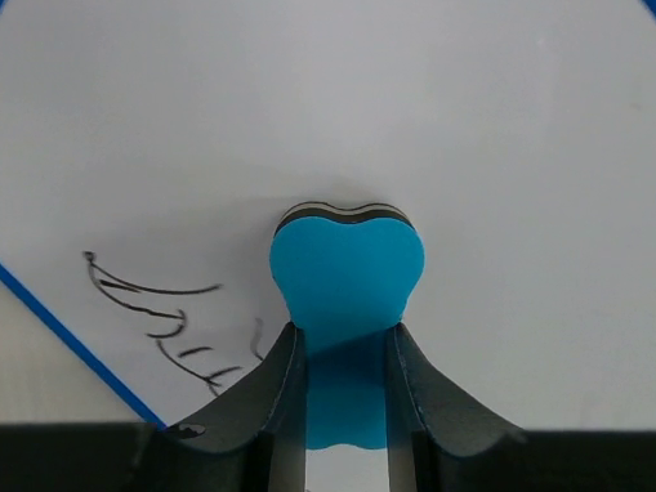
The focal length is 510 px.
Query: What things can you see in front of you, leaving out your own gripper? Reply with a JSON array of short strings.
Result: ["blue eraser", "whiteboard with blue edges", "black marker lines", "pale surface beyond the board"]
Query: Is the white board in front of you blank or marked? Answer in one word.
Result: Marked
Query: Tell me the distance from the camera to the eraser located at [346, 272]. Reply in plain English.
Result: It's roughly 12.8 centimeters from the lens.
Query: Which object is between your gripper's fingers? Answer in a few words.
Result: The blue eraser
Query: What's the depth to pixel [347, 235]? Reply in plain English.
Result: 12.7 centimeters or so.
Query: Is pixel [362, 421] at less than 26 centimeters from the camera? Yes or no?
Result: yes
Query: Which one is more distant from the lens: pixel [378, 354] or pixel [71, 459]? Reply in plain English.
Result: The more distant is pixel [378, 354].
